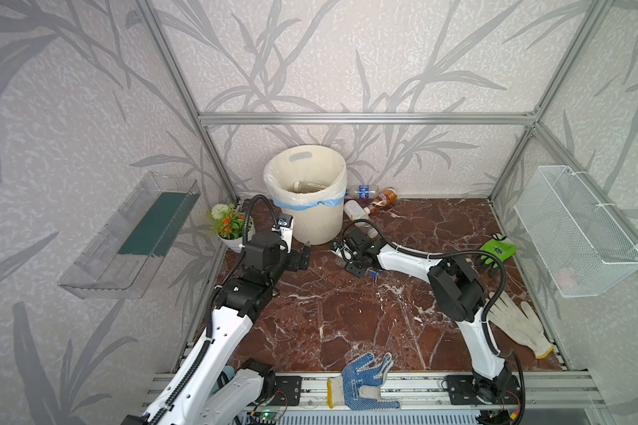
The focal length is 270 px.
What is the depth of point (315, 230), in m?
0.993
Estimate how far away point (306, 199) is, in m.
0.844
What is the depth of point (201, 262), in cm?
102.0
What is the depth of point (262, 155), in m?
1.110
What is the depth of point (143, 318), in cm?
74.4
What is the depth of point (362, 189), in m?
1.209
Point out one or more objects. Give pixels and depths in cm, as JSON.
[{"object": "white bin liner bag", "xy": [296, 177], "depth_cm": 107.1}]
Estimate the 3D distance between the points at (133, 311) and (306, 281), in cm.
48.5
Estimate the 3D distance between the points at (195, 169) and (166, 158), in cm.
15.4
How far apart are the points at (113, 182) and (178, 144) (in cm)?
29.9
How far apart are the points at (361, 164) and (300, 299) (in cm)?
59.7
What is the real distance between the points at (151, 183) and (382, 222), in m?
0.803
